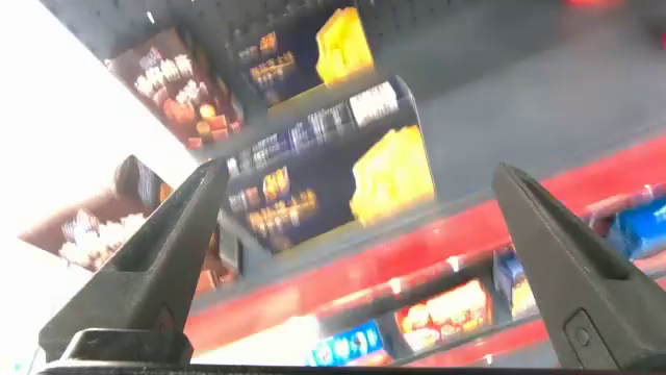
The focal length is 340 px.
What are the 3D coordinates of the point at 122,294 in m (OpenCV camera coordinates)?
(-0.042, 0.020, 0.067)

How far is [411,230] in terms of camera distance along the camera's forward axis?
0.249m

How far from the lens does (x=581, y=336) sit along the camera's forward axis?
74 millimetres

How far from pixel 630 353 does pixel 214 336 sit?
26.6 cm

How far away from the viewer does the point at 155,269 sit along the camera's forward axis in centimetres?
7.3

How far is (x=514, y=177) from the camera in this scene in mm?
104

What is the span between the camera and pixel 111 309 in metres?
0.064

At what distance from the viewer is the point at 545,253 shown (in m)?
0.087

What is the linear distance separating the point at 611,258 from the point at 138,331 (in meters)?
0.099

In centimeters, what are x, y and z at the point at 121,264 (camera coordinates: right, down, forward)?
(-4.7, 1.6, 7.4)

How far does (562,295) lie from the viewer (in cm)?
8.0

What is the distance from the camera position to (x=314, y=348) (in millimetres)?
504

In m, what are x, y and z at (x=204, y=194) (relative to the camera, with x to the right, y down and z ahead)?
(-0.038, 0.001, 0.098)

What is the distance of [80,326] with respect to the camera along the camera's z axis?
61 mm

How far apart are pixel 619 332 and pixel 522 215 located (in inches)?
1.54
